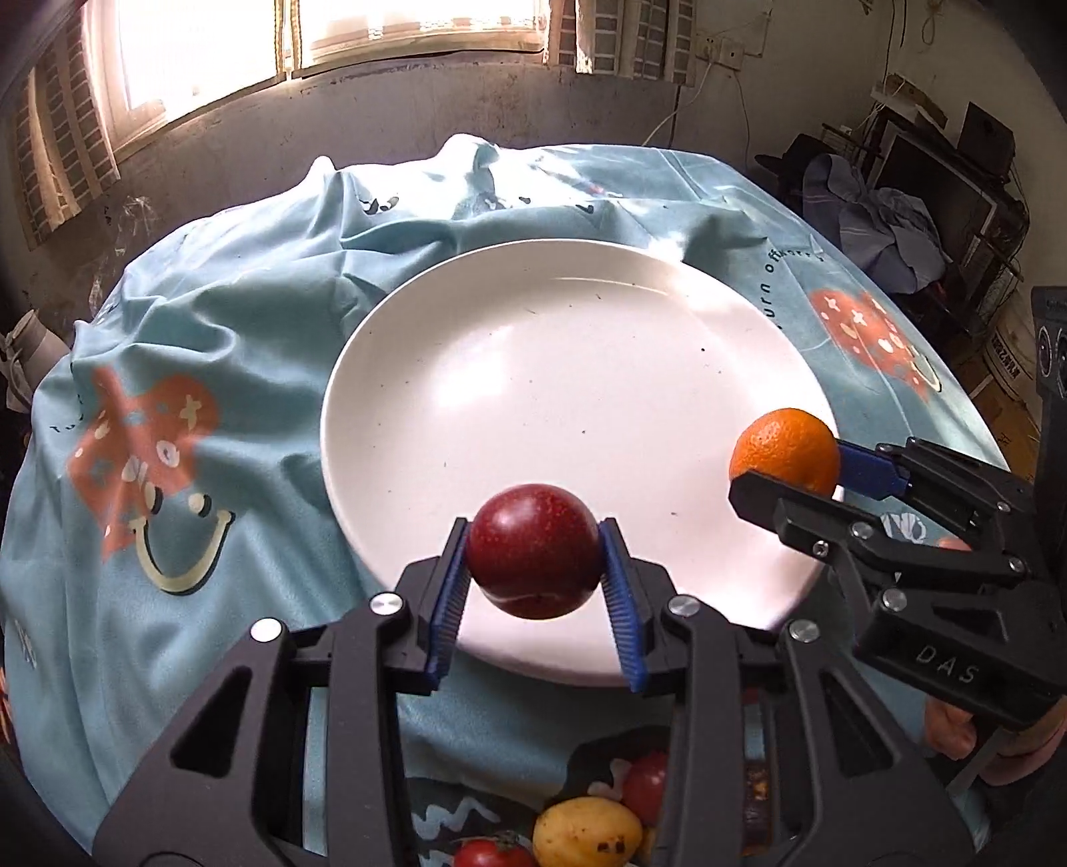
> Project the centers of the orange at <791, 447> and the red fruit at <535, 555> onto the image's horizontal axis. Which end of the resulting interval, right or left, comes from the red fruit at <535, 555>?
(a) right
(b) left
(b) left
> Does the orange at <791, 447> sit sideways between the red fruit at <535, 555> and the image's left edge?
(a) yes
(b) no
(b) no
